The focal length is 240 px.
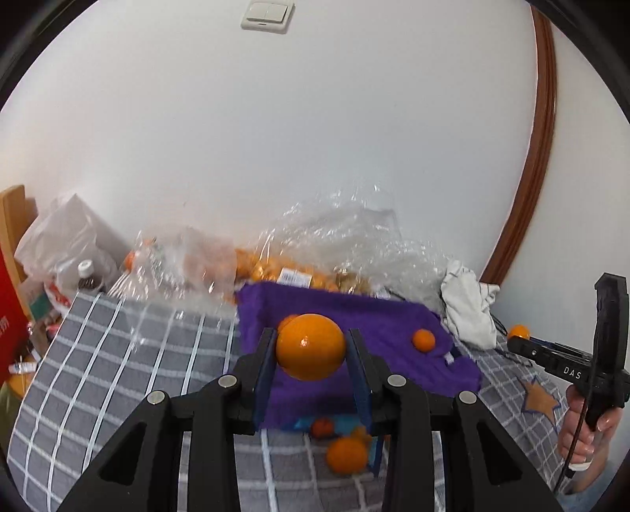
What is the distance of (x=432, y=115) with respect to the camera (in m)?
0.402

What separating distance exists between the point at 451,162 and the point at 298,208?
0.385 meters

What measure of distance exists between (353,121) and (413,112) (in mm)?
142

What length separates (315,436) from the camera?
0.207 meters

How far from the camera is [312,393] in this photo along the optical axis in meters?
0.222

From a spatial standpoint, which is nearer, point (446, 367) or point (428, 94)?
point (446, 367)

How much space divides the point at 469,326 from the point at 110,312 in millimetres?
630

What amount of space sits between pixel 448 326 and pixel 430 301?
85mm

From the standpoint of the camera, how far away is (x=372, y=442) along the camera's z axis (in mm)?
213

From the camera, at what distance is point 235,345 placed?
29.2cm

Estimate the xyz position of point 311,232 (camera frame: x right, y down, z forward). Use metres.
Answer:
(-0.002, -0.081, 0.482)

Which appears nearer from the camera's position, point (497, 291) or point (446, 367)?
point (446, 367)

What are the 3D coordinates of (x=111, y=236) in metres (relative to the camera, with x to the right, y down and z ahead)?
(-0.477, -0.088, 0.424)

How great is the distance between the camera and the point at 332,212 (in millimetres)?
480

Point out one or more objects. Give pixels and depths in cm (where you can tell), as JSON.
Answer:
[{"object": "red box", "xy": [12, 323]}, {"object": "purple cloth", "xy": [378, 315], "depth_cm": 43.3}, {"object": "small orange", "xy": [423, 340], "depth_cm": 36.4}, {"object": "bottle", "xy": [87, 272]}]

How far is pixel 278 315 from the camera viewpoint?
0.363m

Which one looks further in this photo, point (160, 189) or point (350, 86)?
point (160, 189)

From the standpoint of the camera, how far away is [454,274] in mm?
567
